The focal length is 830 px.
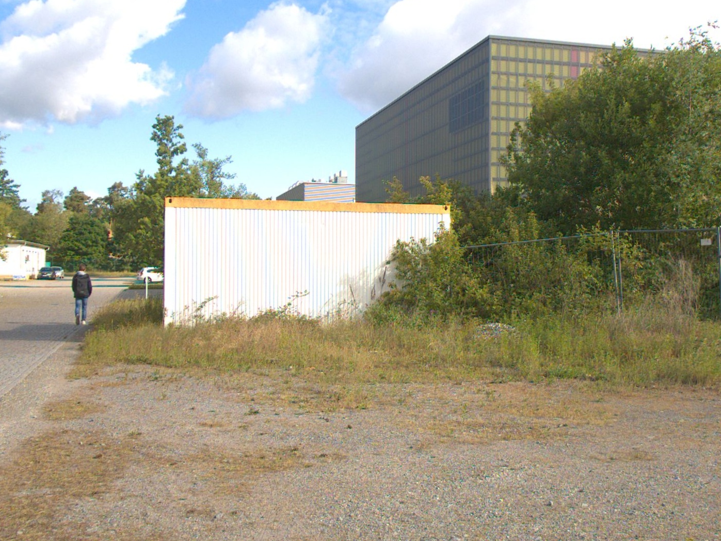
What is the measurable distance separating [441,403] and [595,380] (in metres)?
2.78

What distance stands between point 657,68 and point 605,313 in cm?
756

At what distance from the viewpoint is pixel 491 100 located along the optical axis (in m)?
33.6

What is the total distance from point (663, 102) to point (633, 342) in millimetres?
8768

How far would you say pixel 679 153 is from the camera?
17.6 m

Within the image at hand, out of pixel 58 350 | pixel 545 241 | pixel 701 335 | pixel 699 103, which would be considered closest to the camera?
pixel 701 335

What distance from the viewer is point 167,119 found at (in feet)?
233

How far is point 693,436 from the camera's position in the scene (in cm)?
735

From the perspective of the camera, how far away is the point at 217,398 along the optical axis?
9481mm

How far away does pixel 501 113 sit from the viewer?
33723 millimetres

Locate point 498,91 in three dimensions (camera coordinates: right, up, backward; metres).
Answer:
(5.62, 6.96, -33.71)

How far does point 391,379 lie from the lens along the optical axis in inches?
441

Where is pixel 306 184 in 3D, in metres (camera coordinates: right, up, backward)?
(-4.87, 7.42, -75.19)

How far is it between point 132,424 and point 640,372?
6.69 meters

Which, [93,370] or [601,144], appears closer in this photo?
[93,370]

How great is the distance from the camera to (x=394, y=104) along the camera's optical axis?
46.9m

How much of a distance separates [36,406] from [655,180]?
13.6 m

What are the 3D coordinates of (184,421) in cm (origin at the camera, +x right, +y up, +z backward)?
(-170, -139, -815)

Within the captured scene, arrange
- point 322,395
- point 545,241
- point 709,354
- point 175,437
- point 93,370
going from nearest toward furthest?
point 175,437 < point 322,395 < point 709,354 < point 93,370 < point 545,241

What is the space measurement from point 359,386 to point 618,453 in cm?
405

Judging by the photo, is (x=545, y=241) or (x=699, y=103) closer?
(x=545, y=241)

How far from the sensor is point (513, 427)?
7945mm

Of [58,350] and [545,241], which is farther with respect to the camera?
[545,241]
